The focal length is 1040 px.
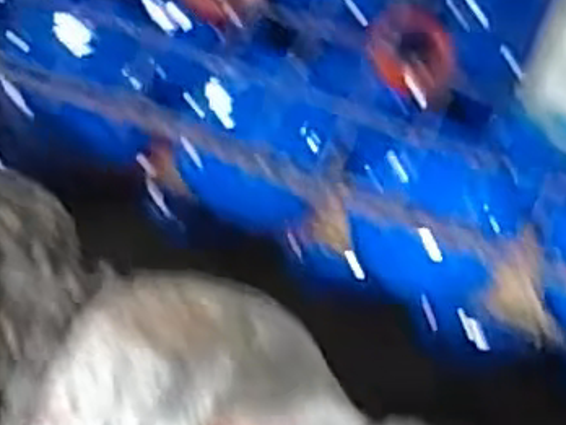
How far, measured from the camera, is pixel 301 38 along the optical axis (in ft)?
1.750

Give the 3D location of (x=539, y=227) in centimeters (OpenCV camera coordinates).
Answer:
(12.6, 0.7, 50.0)

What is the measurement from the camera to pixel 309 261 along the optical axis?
65.7 centimetres

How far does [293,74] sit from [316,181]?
57 millimetres

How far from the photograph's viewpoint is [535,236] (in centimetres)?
50.2

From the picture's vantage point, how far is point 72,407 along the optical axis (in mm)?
336

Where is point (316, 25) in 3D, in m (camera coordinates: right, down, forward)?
(0.018, -0.096, 0.537)

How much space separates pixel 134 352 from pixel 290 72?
206mm

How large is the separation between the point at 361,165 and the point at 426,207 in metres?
0.040

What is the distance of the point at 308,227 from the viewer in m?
0.617

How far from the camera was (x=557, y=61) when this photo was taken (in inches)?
18.81

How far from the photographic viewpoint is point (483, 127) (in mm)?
510

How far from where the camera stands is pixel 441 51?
1.696ft

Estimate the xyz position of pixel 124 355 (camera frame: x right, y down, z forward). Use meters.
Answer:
(-0.053, 0.049, 0.367)

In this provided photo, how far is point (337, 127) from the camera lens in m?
0.517
